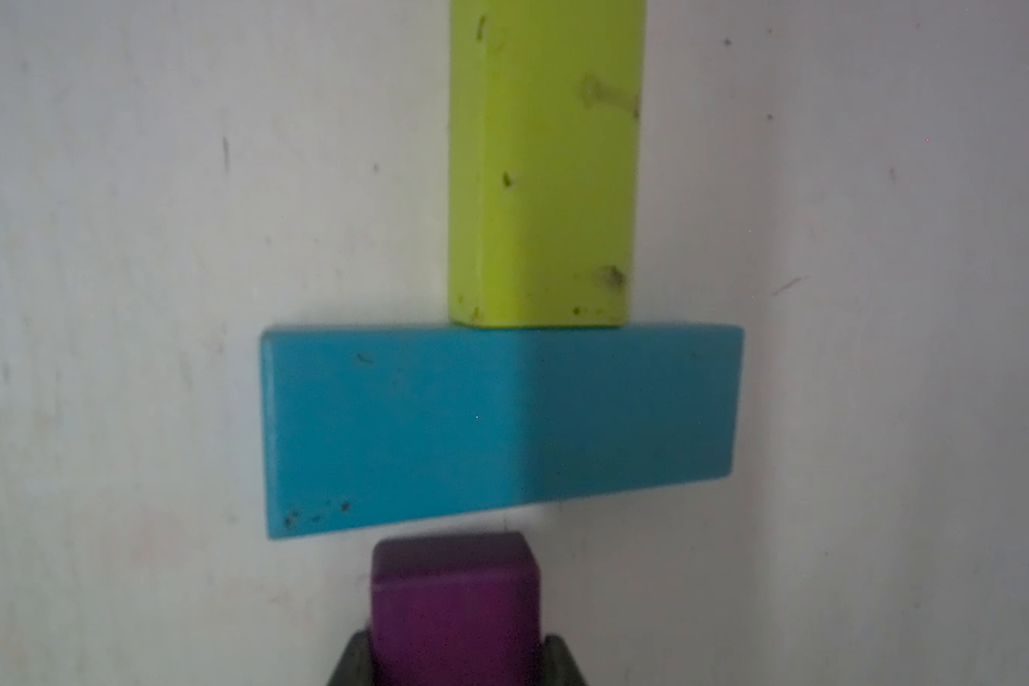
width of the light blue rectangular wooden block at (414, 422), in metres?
0.029 m
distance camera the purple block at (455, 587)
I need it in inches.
3.3 in
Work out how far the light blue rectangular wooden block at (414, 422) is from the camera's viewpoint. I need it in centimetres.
8.4 cm
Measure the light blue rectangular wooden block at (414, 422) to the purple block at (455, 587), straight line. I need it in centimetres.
2.6 cm
